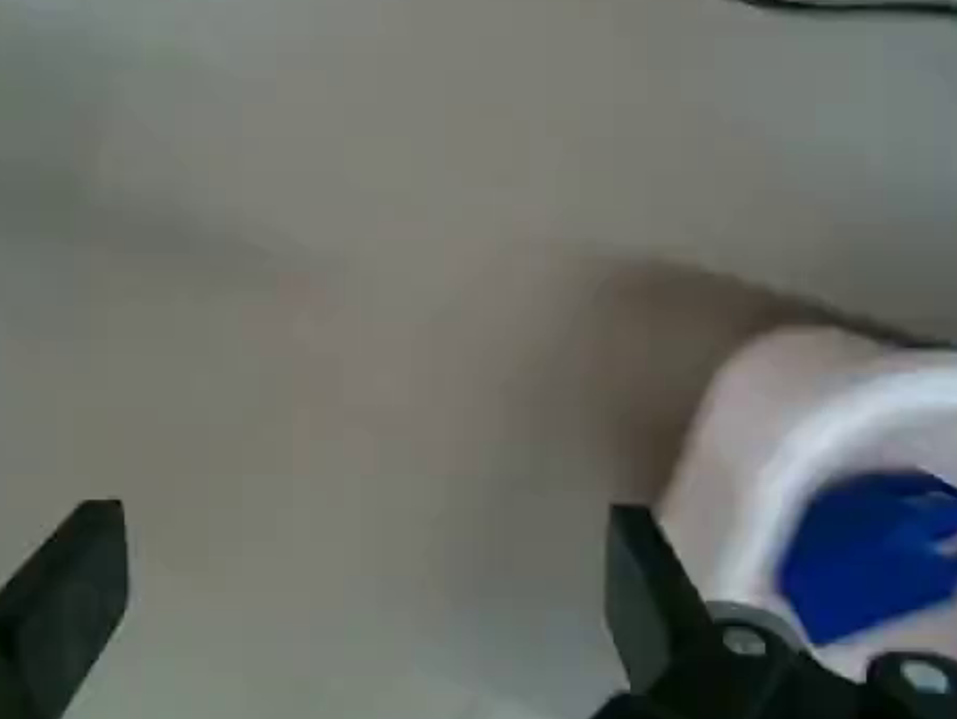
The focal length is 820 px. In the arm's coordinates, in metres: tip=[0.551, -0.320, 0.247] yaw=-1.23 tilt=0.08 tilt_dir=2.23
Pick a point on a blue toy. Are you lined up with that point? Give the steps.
Blue toy: pixel (886, 545)
Spot straight below the gripper: (445, 276)
Offset right in the picture ≈ 0.210 m
Offset up in the picture ≈ -0.123 m
Picture right, in the arm's axes = (cos(yaw), sin(yaw)) = (cos(-1.23), sin(-1.23)) = (0.334, -0.942)
Picture up, in the arm's axes = (-sin(yaw), cos(yaw)) = (0.942, 0.334)
Move = offset right * picture right + offset up * picture up = 0.210 * (0.334, -0.942) + (-0.123) * (0.942, 0.334) = (-0.046, -0.239) m
New position = tip + move = (0.551, -0.320) + (-0.046, -0.239) = (0.505, -0.559) m
Distance to move = sqrt((-0.046)^2 + (-0.239)^2) = 0.243 m
Lined up (within 0.02 m)? 0.243 >= 0.02, so no
